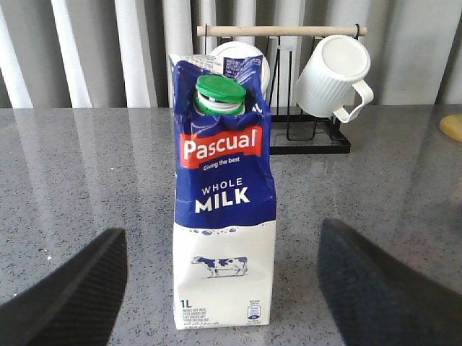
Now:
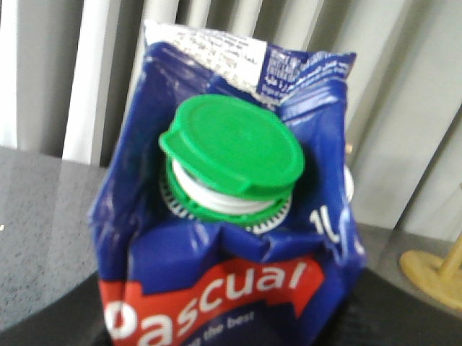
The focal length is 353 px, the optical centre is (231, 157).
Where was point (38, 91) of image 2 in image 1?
[95, 54]
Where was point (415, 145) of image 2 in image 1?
[438, 15]
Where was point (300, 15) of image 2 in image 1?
out of view
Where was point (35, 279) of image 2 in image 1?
[136, 178]
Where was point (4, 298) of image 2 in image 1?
[119, 189]
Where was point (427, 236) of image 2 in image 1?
out of view
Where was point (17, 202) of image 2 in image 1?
[106, 139]
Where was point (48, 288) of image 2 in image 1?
[146, 182]
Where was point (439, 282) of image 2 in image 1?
out of view
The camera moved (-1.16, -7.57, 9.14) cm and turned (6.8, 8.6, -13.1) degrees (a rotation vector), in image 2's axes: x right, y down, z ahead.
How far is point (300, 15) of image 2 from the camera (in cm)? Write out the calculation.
Same point in image 1: out of view, so can't triangulate
Depth by eye ≈ 53.3 cm
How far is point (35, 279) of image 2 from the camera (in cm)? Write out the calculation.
Same point in image 1: (136, 178)
Lens distortion: small
With the camera's turn undone = (136, 178) rotated by (-6.8, -8.6, 13.1) degrees = (68, 193)
Shift in y = 193 - 279 = -86 px
Pixels from centre = 193 - 157 = 36 px
Depth = (focal length * move down - pixels from centre * move ahead) / shift = (353 * (-7.57) - 36 * 9.14) / (-86) = (-2672.21 - 329.04) / (-86) = -3001.25 / (-86) = 34.9 cm
